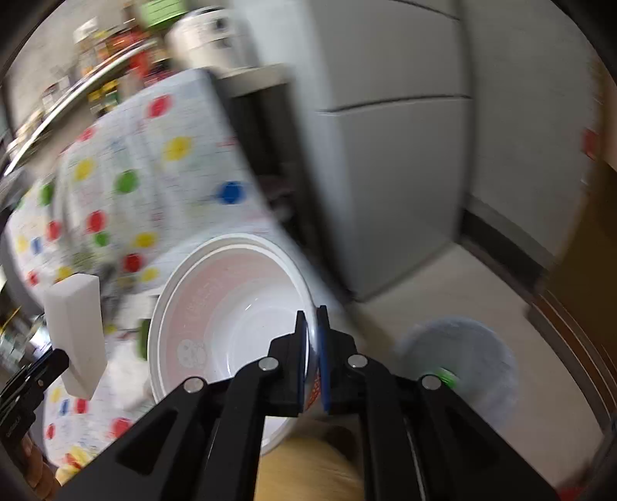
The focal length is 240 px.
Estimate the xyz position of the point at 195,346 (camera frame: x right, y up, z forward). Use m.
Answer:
(-0.091, -0.070, 0.168)

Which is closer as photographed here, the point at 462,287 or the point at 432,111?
the point at 432,111

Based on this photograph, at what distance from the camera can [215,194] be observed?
405mm

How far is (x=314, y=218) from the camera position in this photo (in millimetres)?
727

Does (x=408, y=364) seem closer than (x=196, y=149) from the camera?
No

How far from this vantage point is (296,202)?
662mm

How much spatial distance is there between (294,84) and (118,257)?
1.786ft

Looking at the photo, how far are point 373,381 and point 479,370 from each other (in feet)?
1.638

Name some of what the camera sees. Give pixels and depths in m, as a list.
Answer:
- pale bag (459,362): 0.427 m
- grey fridge (386,154): 0.477 m
- white disposable bowl (231,320): 0.177 m

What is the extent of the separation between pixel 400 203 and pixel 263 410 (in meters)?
0.617

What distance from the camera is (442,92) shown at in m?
0.427

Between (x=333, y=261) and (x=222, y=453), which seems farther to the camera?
(x=333, y=261)

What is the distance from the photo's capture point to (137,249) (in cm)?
39.8

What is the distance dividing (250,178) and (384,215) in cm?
35.6

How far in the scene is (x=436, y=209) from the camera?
676mm

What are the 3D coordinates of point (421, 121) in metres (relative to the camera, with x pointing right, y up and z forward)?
(0.276, 0.335, 0.457)

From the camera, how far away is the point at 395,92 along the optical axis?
39.1 centimetres

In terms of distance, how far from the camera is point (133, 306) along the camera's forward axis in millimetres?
348
